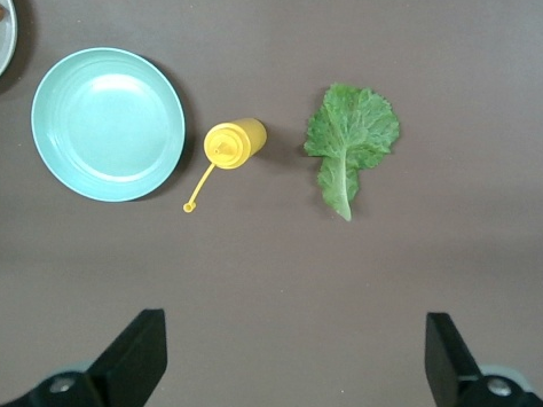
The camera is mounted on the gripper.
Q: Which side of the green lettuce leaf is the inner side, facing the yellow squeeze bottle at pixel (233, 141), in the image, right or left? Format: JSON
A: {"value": "left"}
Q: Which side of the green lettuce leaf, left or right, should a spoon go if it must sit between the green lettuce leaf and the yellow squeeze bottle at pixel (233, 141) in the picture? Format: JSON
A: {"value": "left"}
